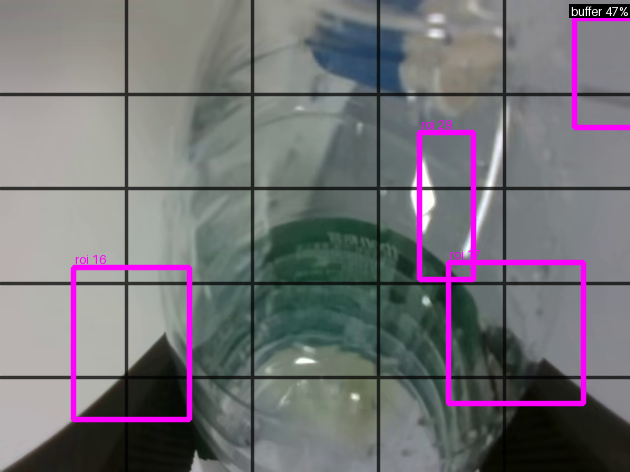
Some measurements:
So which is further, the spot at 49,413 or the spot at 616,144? the spot at 616,144
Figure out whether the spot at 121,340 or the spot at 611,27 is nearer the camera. the spot at 121,340
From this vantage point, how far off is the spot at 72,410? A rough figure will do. 9 in
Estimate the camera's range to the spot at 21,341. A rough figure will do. 8 in
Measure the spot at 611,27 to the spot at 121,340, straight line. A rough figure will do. 11 in
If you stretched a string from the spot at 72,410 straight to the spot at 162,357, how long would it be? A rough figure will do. 6 in
